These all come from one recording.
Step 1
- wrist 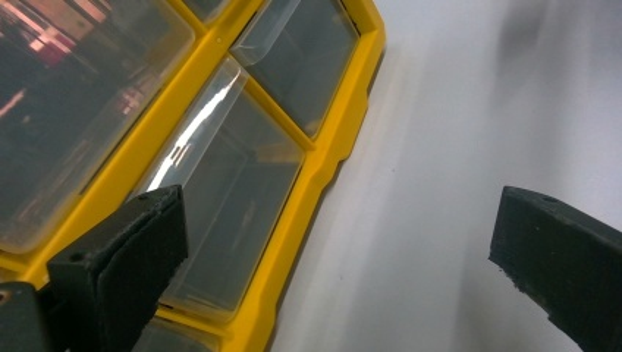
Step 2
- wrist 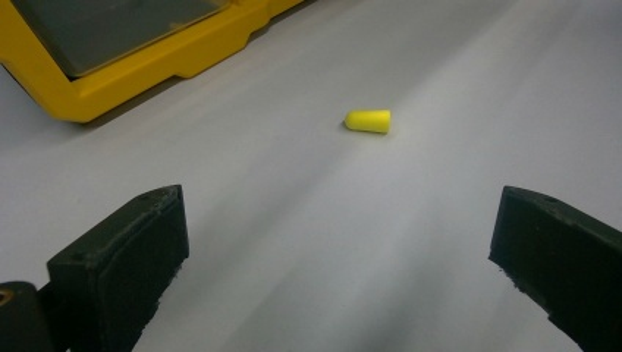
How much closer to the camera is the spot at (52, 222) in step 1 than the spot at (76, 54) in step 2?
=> 2.3 inches
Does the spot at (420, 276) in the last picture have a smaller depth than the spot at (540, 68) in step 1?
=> Yes
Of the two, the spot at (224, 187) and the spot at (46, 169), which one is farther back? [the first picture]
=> The spot at (224, 187)
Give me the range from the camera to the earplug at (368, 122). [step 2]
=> 6.9 inches
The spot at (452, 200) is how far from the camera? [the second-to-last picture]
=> 6.5 inches
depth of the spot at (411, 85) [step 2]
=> 8.3 inches
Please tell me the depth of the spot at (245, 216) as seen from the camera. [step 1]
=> 7.0 inches
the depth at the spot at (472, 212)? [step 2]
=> 6.0 inches
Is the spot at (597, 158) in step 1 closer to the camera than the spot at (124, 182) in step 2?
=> Yes
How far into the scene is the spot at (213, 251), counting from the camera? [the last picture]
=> 5.6 inches
